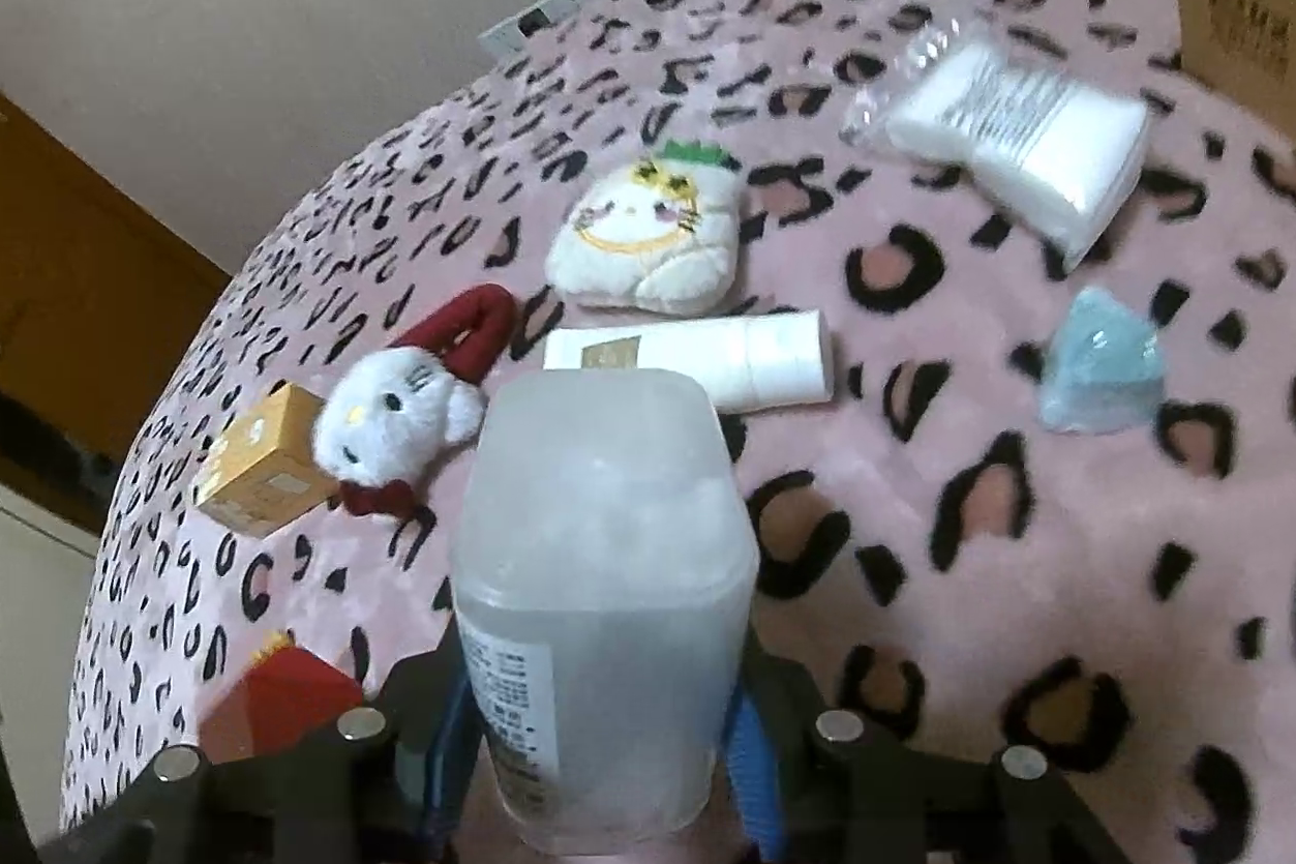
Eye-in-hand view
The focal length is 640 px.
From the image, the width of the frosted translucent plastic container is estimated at 3.9 cm.
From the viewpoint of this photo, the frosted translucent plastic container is 7.6 cm away.
